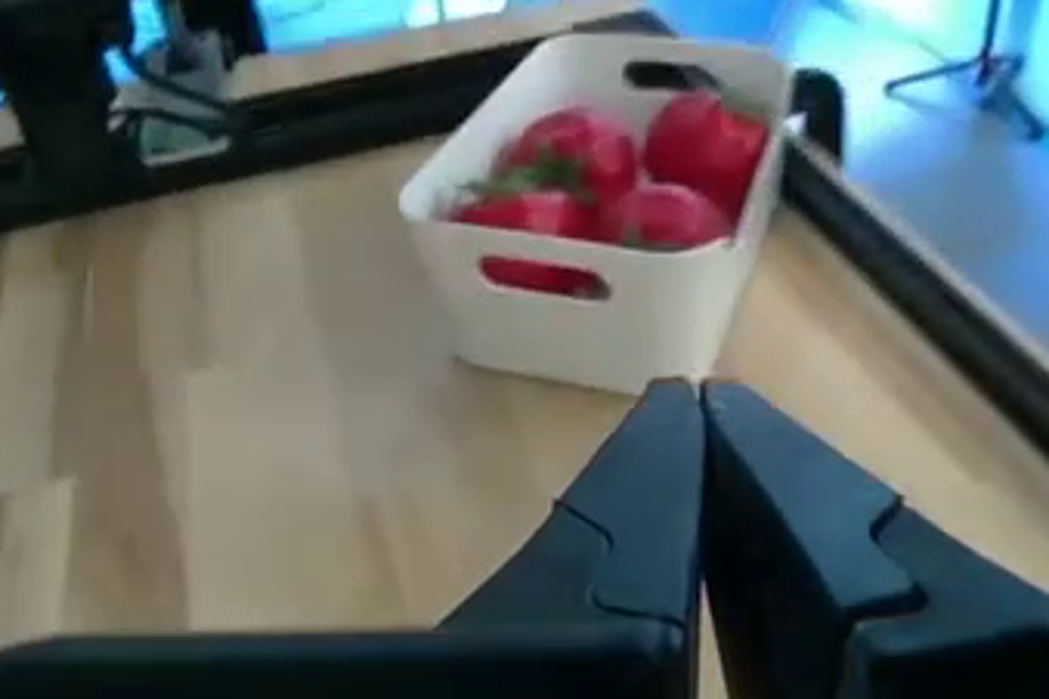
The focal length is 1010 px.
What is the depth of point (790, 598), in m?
0.071
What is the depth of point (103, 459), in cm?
41.8
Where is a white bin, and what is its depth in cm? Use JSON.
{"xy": [629, 338], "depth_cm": 41.8}
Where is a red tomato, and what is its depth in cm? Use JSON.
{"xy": [703, 140], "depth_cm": 49.2}
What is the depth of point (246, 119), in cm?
63.0
